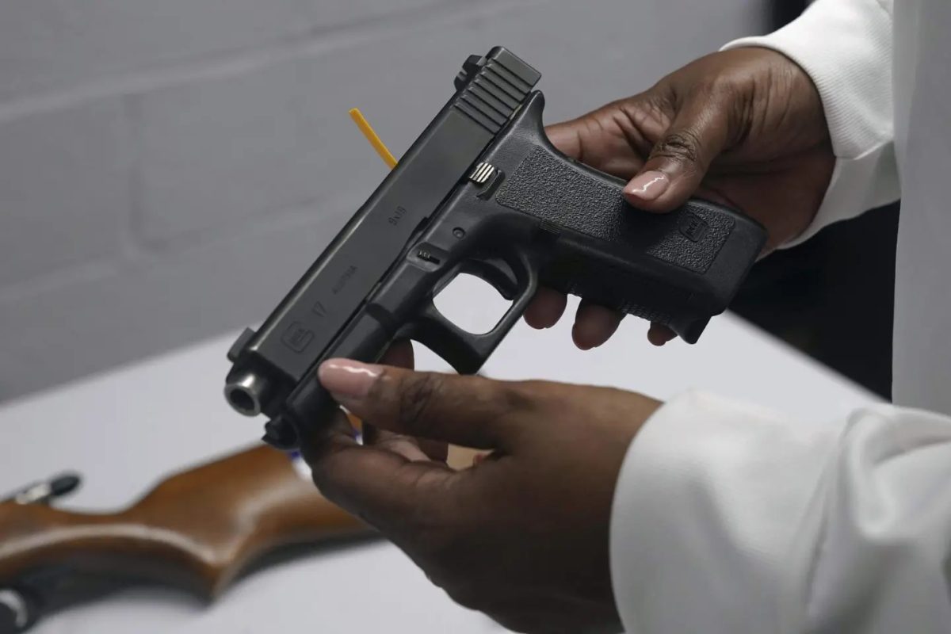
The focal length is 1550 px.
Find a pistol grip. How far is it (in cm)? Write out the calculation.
Location: (623, 236)
Endpoints: (486, 158), (731, 299)
Span in pixels = √((731 - 486)² + (299 - 158)²) = 283 px
Real span ≈ 10.9 cm
Depth = focal length · real span / span in pixels = 1550 · 10.9 / 283 = 59.7 cm
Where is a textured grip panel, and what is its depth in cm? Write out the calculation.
Location: (613, 212)
Endpoints: (507, 180), (722, 246)
Span in pixels = √((722 - 507)² + (246 - 180)²) = 225 px
Real span ≈ 8.6 cm
Depth = focal length · real span / span in pixels = 1550 · 8.6 / 225 = 59.2 cm
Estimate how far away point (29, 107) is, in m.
0.861
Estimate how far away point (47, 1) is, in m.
0.841
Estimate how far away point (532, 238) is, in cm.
59.0
